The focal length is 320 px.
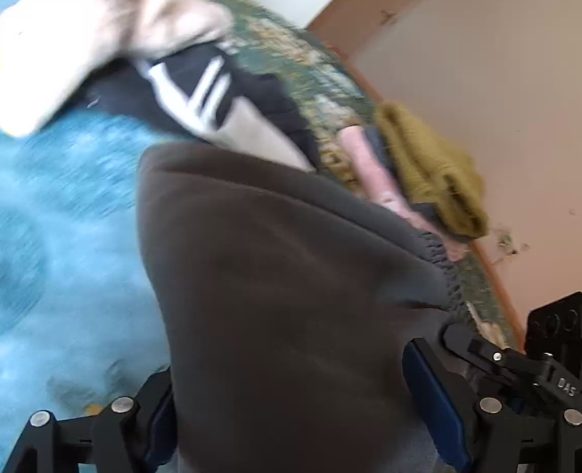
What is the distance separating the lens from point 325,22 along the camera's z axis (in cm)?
302.9

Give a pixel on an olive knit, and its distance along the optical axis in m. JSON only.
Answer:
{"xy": [432, 166], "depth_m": 0.395}

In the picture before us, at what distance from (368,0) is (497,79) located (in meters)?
1.757

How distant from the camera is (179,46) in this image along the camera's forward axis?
29.5 centimetres

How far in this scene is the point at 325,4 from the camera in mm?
1537

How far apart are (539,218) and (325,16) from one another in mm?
3121

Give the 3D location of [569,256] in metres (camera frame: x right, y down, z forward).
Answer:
(1.691, 0.090, 1.351)

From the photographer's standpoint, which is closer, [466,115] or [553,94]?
[553,94]

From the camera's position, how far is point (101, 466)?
0.047 m

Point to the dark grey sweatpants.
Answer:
[278,304]

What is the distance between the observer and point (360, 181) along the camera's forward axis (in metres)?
0.520

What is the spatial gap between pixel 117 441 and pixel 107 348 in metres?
0.115

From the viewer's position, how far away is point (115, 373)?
145 mm

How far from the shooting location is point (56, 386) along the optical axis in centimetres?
11.8

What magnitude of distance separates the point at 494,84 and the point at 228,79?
2302 mm

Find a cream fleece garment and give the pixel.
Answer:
[94, 7]

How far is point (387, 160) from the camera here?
48.6 centimetres

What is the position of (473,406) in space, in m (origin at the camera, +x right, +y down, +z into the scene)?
(0.051, 0.047, 0.068)

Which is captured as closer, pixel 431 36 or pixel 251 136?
pixel 251 136

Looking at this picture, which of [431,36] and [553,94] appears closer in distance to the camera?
[553,94]
